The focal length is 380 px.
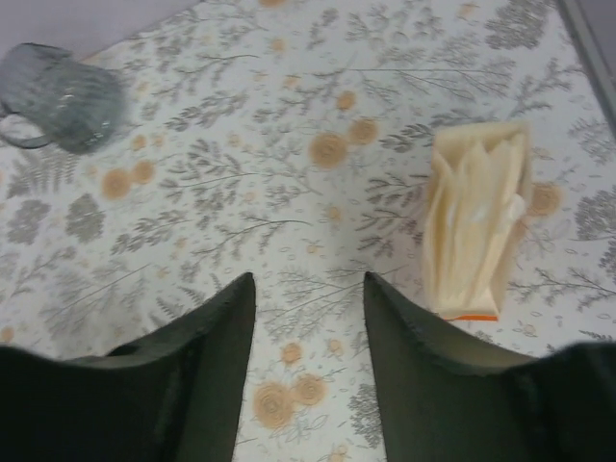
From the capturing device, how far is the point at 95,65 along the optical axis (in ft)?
1.432

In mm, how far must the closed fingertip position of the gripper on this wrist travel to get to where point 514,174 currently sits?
169

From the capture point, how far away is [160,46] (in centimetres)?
45.7

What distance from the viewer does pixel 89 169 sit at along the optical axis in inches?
18.30

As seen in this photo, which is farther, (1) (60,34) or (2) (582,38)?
(1) (60,34)

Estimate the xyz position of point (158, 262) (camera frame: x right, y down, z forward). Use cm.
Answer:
(-17.4, 3.1, 42.6)

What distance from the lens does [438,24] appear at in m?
0.375

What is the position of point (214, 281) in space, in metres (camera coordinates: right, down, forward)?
(-0.105, 0.050, 0.407)

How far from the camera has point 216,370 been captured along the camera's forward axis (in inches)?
3.48

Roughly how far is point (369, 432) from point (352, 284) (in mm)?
139

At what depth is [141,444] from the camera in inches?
2.27

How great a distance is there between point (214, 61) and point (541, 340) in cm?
44.4

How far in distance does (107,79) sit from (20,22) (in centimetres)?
10.2

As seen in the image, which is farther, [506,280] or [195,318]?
[506,280]

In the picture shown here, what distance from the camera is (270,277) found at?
1.285 ft

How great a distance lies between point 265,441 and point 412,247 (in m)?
0.242

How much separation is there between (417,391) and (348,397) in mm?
311

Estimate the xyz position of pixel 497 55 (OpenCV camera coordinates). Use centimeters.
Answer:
(17.8, -17.2, 35.8)

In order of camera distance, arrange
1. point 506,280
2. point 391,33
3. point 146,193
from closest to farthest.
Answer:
point 506,280, point 391,33, point 146,193

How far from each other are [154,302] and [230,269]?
0.327 ft

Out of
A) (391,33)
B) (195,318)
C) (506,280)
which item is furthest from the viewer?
(391,33)

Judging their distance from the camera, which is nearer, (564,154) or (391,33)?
(564,154)

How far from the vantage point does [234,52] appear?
1.413ft

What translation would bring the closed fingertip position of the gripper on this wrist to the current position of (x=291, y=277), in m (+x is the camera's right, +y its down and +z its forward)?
(-0.019, 0.024, 0.237)

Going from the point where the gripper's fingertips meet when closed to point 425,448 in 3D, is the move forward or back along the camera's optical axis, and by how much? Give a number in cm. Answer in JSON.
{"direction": "back", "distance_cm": 7.5}

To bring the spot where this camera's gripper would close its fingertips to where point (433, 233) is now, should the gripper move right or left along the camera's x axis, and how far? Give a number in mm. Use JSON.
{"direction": "right", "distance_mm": 87}

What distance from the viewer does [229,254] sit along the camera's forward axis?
40.6 centimetres
